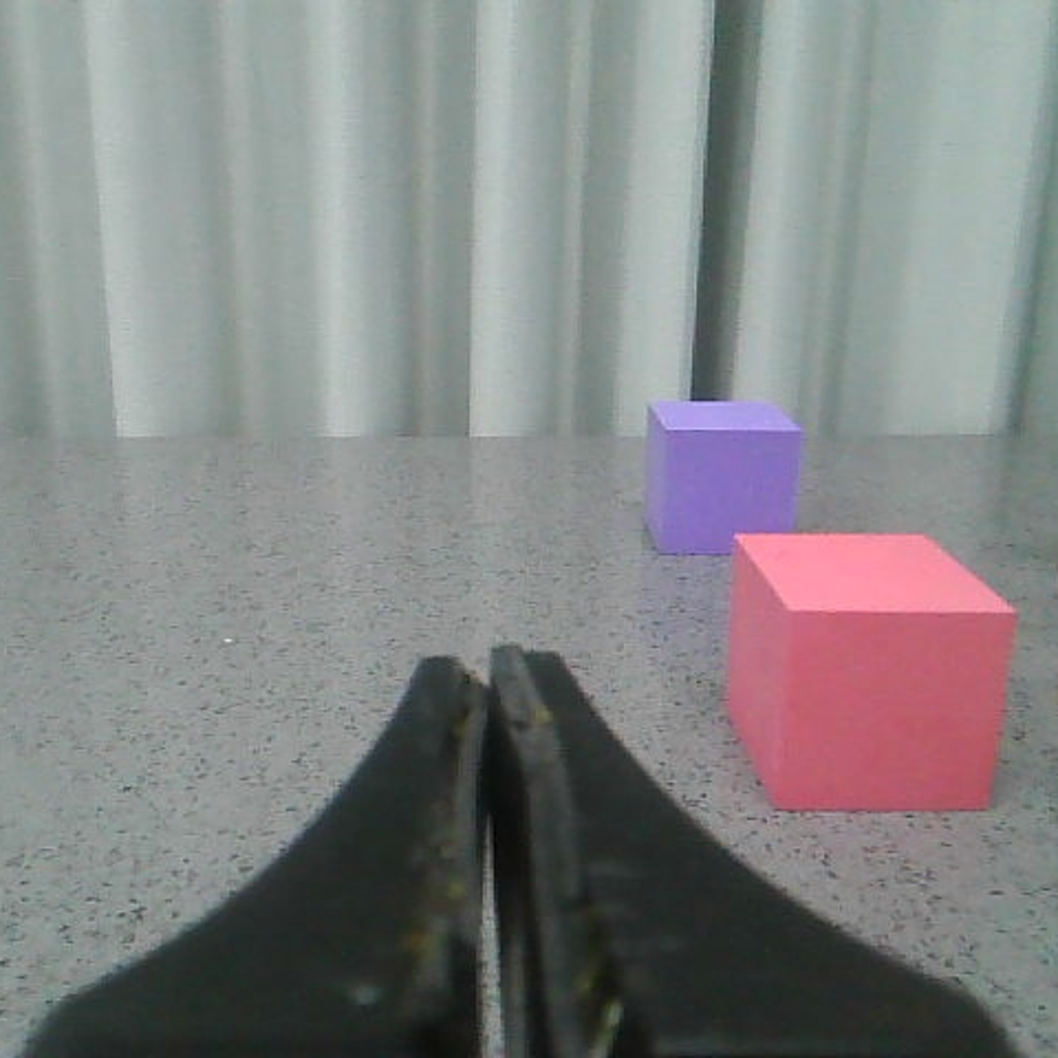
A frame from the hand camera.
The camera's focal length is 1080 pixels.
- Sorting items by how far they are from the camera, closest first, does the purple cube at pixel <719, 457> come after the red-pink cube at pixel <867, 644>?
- yes
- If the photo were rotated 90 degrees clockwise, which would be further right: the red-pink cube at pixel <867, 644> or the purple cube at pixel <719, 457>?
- the purple cube
